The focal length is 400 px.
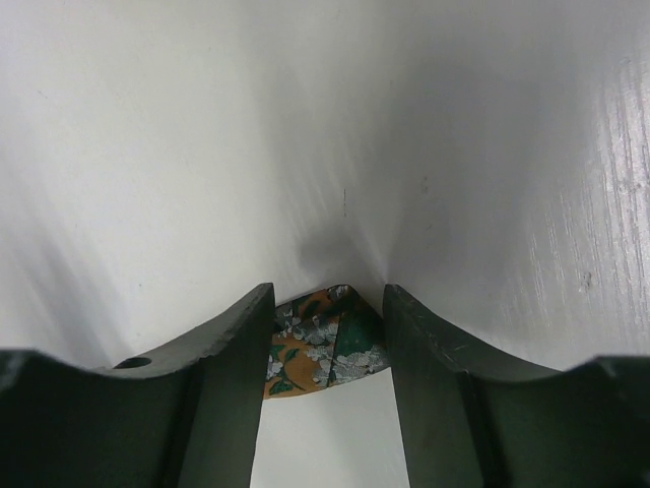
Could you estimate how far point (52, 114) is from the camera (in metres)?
0.236

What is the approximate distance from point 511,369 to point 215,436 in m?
0.062

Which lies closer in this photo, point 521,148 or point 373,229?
point 521,148

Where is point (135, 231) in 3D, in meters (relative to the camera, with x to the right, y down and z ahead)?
(-0.118, -0.006, 0.242)

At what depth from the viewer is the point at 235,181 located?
19.1 centimetres

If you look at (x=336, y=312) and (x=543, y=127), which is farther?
(x=336, y=312)

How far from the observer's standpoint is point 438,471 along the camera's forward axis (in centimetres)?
8.4

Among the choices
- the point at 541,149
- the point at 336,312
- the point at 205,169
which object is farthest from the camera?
the point at 205,169

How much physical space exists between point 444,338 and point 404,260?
0.072 m

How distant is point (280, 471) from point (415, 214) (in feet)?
0.630

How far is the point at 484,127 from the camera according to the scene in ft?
0.436

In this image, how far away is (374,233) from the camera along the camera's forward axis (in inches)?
6.57

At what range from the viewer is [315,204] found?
175mm

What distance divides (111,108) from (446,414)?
22.0 cm

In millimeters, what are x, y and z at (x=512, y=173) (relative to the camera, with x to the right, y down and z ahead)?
(63, -23, 134)

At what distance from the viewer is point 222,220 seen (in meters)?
0.204

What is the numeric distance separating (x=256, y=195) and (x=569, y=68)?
0.131 meters

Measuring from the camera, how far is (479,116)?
13.3cm

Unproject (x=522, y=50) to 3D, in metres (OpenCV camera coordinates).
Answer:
(0.059, -0.058, 0.120)

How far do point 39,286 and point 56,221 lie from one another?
0.088 meters

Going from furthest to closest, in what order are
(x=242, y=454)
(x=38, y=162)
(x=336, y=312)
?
(x=38, y=162), (x=336, y=312), (x=242, y=454)

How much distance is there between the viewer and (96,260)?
27.5cm

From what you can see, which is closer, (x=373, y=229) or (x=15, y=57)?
(x=373, y=229)
